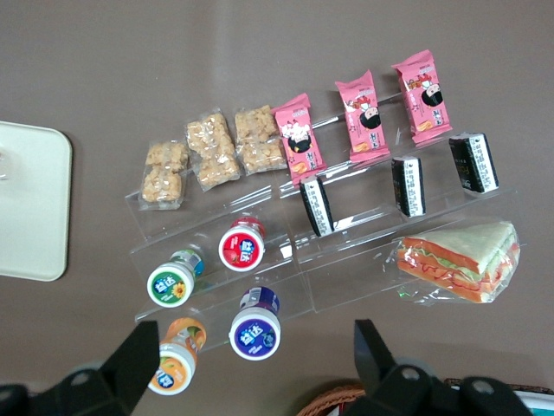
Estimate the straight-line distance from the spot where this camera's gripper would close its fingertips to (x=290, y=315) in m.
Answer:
0.467

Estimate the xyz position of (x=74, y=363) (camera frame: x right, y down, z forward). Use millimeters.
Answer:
(-388, 291, 620)

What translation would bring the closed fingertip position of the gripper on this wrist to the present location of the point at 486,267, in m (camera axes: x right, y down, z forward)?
(0.216, 0.006, 0.177)

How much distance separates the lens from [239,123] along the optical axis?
1.712 ft

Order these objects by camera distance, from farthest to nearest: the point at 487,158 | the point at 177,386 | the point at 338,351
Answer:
the point at 338,351
the point at 487,158
the point at 177,386

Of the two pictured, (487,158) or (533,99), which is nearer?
(487,158)

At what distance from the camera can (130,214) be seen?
57.7 cm

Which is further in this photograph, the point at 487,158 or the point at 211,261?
the point at 211,261

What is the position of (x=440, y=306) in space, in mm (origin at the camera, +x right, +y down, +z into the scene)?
(285, 175, 593)

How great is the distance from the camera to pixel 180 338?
0.396 meters

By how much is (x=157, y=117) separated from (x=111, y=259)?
26.4 centimetres

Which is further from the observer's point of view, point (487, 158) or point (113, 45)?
point (113, 45)

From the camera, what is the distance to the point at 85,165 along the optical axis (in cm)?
56.6

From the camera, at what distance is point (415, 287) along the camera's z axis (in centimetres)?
58.8

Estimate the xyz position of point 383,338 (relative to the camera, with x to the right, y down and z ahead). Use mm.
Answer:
(188, 237, 605)

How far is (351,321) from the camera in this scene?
1.971 ft

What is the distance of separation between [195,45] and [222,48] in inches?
1.77

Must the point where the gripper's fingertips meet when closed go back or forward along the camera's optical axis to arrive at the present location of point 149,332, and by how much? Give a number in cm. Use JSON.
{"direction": "back", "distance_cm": 2.4}

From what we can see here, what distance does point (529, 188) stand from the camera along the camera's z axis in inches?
21.92

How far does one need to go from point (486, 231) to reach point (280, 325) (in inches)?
14.62

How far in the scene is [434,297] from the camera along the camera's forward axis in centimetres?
58.8

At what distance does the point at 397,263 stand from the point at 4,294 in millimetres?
681

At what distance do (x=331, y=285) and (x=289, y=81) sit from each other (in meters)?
0.354

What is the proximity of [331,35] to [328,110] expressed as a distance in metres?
0.116

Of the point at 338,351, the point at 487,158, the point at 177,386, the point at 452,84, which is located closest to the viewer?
the point at 177,386

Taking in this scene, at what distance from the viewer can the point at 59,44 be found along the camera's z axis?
21.10 inches

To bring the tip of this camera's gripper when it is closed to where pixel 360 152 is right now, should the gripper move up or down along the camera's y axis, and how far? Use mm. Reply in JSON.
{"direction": "up", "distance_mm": 136}
